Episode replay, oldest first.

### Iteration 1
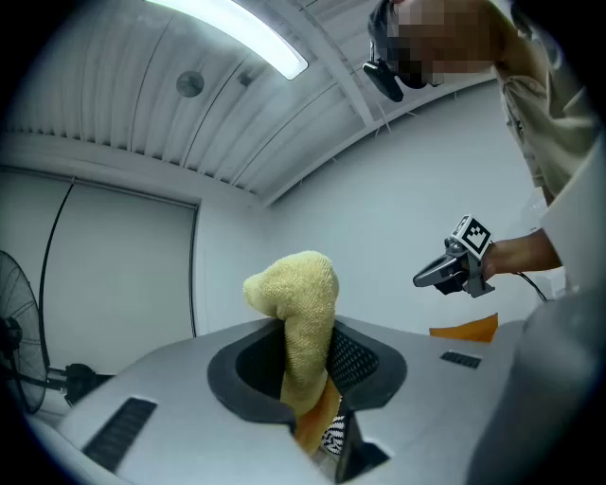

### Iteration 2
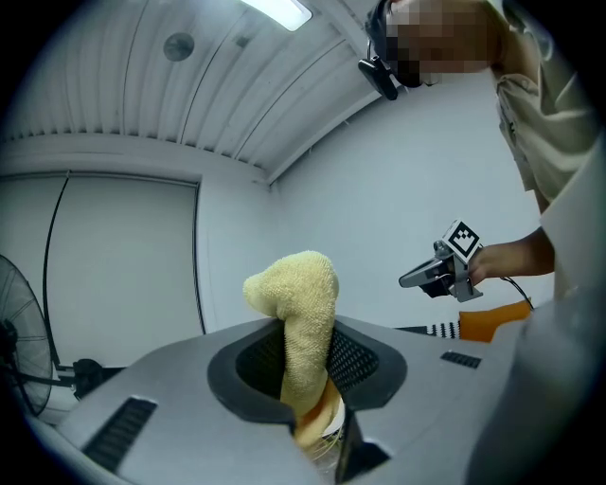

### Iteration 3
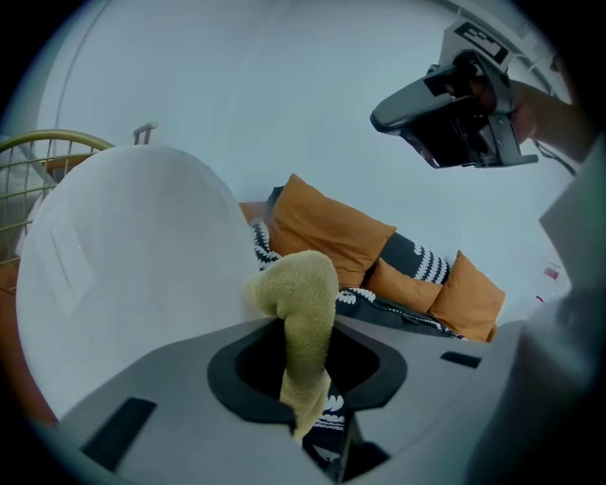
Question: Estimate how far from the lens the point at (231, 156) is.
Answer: 0.84 m.

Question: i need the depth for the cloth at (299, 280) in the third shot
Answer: About 0.08 m.

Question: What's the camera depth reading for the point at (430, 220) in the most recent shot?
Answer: 0.64 m.

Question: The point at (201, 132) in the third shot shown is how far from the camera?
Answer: The depth is 0.71 m.

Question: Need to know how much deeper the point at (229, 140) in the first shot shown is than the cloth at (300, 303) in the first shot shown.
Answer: The point at (229, 140) in the first shot shown is 1.24 m farther back.

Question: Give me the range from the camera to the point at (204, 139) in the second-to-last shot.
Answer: Roughly 1.30 m.

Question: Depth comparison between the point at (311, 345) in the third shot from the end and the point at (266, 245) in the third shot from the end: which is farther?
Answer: It would be the point at (266, 245) in the third shot from the end.

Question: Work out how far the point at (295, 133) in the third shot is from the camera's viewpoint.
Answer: Roughly 0.70 m.

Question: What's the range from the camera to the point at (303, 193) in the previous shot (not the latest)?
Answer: Around 1.79 m.

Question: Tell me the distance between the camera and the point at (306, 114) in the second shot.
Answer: The depth is 1.30 m.

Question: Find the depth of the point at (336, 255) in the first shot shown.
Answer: I'd say 1.53 m.

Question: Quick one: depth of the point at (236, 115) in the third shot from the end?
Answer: The camera is 1.08 m from the point at (236, 115) in the third shot from the end.

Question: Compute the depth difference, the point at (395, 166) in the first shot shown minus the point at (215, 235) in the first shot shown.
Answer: Around -0.41 m, I think.

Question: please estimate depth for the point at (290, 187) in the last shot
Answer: Approximately 0.62 m.

